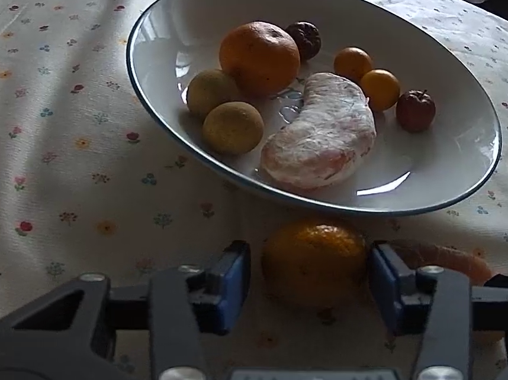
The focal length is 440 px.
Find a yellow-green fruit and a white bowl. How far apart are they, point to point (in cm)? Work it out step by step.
Yellow-green fruit: pixel (233, 128), depth ≈ 19.8 cm
White bowl: pixel (411, 174), depth ≈ 23.3 cm
Difference in the image plane ≈ 9.2 cm
Depth difference = 23.3 − 19.8 = 3.5 cm
Distance = √(difference in the image plane² + depth difference²) = √(9.2² + 3.5²) = 9.8 cm
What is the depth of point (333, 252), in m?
0.143
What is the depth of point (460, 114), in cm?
25.9
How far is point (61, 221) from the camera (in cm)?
16.2
